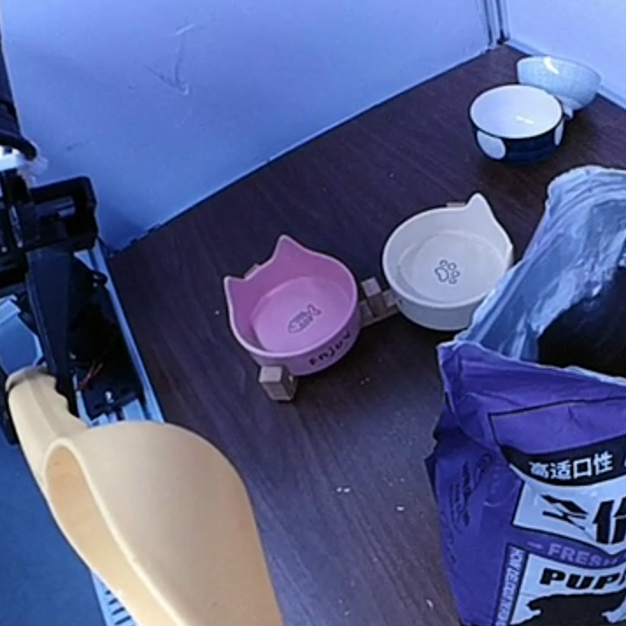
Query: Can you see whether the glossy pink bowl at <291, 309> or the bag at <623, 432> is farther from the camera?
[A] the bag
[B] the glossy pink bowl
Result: B
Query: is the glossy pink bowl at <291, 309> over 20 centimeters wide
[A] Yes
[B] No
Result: B
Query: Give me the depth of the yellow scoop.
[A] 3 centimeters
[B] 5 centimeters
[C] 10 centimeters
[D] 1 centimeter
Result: C
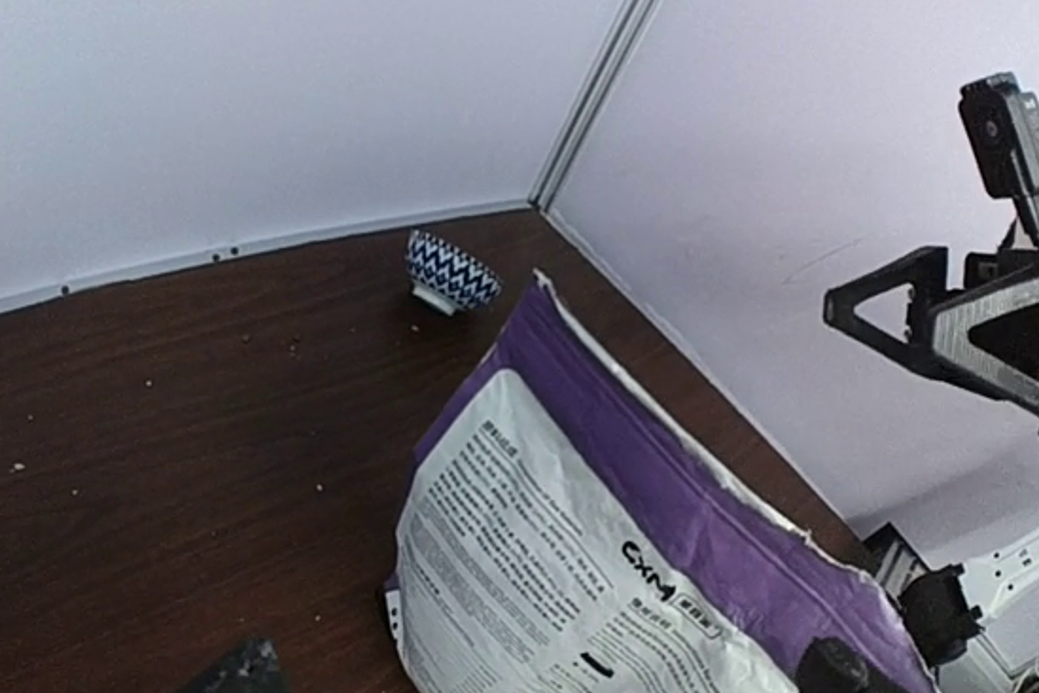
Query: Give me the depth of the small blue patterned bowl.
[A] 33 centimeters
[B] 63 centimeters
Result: B
